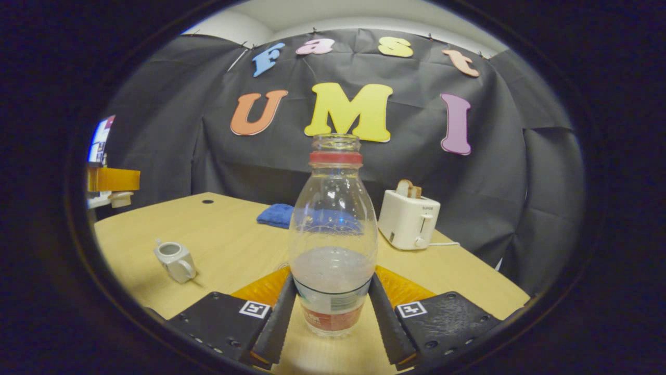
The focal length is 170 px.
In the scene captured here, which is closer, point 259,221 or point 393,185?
point 259,221

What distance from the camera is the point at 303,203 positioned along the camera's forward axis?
0.100m

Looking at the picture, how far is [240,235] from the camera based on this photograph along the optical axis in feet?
1.274

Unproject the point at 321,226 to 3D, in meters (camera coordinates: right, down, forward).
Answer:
(-0.007, 0.023, 0.093)

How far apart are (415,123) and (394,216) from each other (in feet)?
1.339

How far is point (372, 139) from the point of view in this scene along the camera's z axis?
1.925ft

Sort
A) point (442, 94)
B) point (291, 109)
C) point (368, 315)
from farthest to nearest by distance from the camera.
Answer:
point (291, 109) → point (442, 94) → point (368, 315)

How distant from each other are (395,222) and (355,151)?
0.398 m

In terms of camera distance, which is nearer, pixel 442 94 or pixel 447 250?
pixel 447 250

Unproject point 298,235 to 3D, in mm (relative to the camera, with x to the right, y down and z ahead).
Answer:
(-22, 31, 99)

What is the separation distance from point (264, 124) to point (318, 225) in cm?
78.4

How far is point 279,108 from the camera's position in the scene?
678mm

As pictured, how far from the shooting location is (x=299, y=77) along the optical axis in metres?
0.653

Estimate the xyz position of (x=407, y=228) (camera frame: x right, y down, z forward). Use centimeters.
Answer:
(19.3, 11.0, 39.9)

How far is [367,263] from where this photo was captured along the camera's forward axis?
100 millimetres

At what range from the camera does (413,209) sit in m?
0.386

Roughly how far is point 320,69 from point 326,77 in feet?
0.319

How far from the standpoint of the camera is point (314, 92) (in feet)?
2.079

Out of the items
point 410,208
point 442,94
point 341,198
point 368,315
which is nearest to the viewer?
point 341,198

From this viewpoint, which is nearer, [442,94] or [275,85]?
[442,94]

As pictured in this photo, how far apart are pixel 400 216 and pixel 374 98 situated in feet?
1.737

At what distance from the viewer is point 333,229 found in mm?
92

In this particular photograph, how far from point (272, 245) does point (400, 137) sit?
0.580 metres
